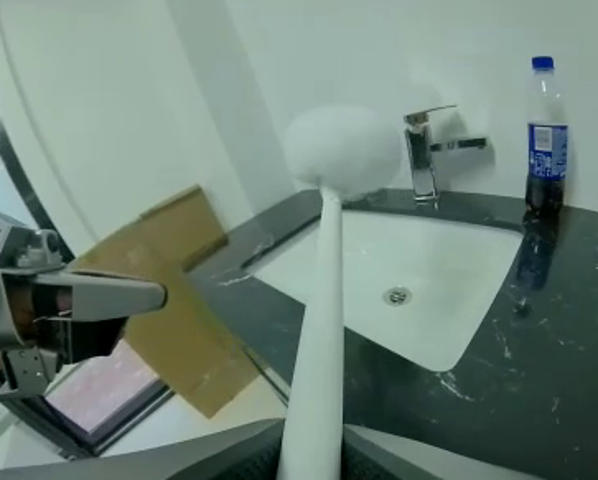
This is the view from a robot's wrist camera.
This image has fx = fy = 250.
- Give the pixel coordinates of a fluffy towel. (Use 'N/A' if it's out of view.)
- N/A
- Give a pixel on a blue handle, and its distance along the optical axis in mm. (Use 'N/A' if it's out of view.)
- N/A
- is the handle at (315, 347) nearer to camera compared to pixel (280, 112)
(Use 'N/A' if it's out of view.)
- yes
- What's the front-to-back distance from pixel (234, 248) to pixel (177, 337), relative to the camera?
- 454 millimetres
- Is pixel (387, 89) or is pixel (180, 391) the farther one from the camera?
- pixel (180, 391)
